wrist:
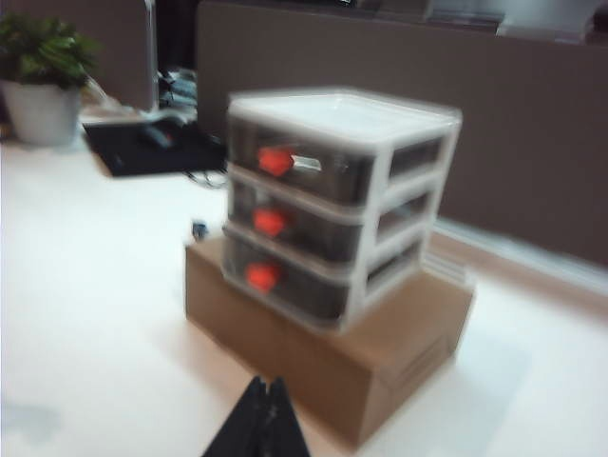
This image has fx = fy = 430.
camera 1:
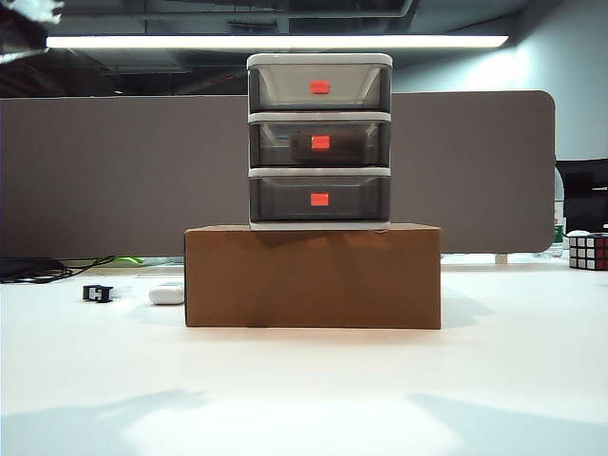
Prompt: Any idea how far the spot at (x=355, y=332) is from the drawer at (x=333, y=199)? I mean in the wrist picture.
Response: about 11.3 centimeters

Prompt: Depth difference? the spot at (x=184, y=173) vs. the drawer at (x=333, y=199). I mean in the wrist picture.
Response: about 58.3 centimeters

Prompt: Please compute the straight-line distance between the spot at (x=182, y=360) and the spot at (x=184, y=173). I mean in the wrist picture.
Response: about 53.1 centimeters

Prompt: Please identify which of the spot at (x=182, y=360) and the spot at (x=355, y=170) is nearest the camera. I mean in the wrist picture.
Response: the spot at (x=355, y=170)

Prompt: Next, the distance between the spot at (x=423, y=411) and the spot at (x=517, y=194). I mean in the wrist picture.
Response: about 40.6 centimeters

